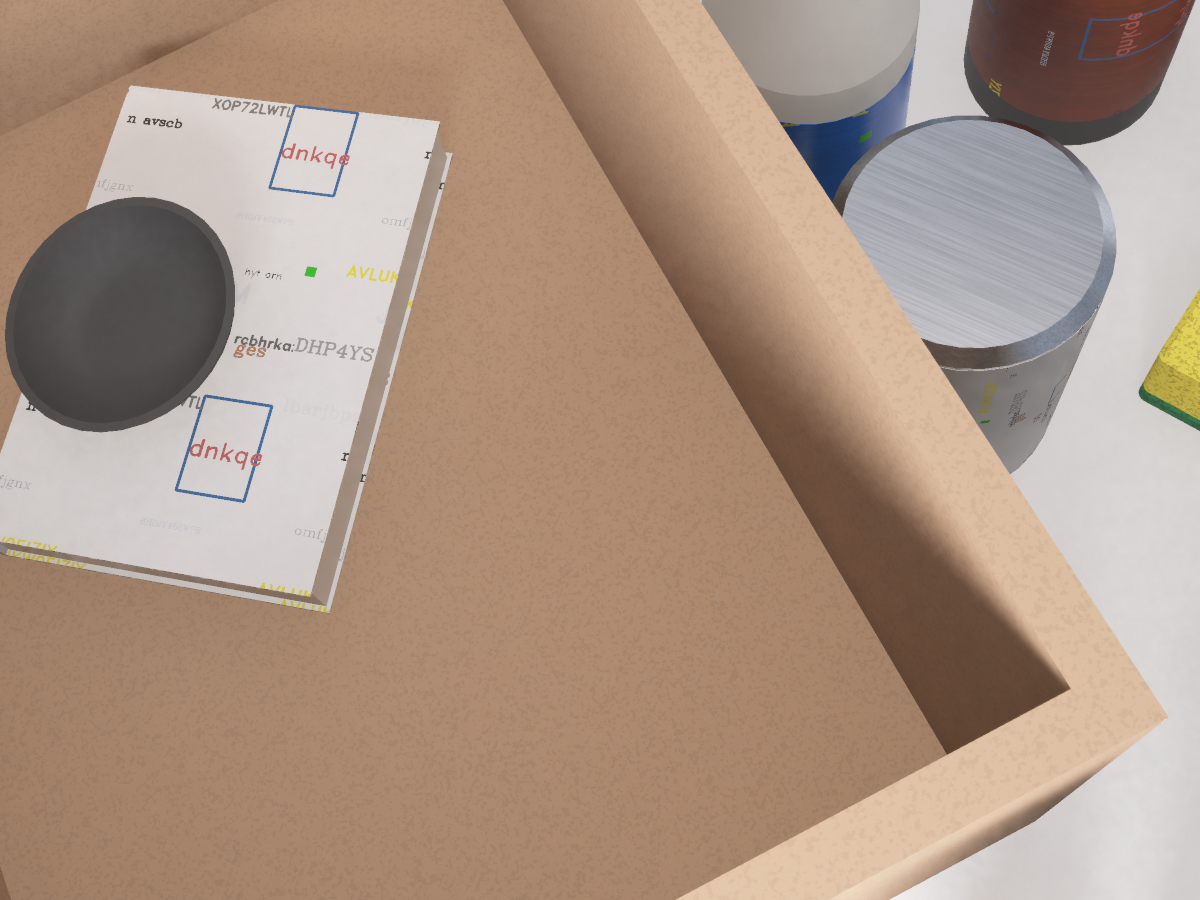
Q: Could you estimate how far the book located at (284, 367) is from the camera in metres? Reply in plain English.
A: Its depth is about 0.496 m.
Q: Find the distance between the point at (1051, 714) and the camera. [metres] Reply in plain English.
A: Roughly 0.288 m from the viewpoint.
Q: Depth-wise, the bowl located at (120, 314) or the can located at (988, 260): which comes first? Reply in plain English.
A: Closer: the can
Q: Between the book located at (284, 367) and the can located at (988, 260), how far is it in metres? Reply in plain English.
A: The distance is about 0.231 m.
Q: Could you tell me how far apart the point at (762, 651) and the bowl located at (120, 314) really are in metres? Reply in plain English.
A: The distance is about 0.238 m.
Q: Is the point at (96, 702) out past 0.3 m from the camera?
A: Yes.
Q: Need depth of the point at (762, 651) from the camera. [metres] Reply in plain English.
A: The camera is 0.467 m from the point at (762, 651).
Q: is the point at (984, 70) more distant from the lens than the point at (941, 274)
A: Yes.
